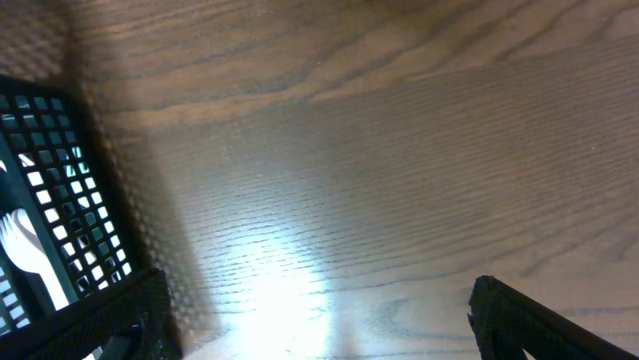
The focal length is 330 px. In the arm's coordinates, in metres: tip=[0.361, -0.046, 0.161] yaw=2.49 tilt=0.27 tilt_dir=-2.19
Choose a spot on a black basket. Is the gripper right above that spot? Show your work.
Black basket: at (65, 194)
Going straight down, the gripper lands at: (319, 187)
Gap right in the picture ≈ -0.171 m
Gap up in the picture ≈ 0.004 m
Picture right, in the arm's axes = (cos(yaw), sin(yaw)) = (cos(2.49), sin(2.49)) = (-0.795, 0.606)
Picture up, in the arm's axes = (-sin(yaw), cos(yaw)) = (-0.606, -0.795)
Move = gap right × picture right + gap up × picture up = -0.171 × (-0.795, 0.606) + 0.004 × (-0.606, -0.795) = (0.134, -0.107) m
New position = tip + move = (0.361, -0.046) + (0.134, -0.107) = (0.495, -0.153) m
Distance to move = √(0.134² + (-0.107)²) = 0.171 m
Lined up (within 0.02 m)? 0.171 ≥ 0.02, so no
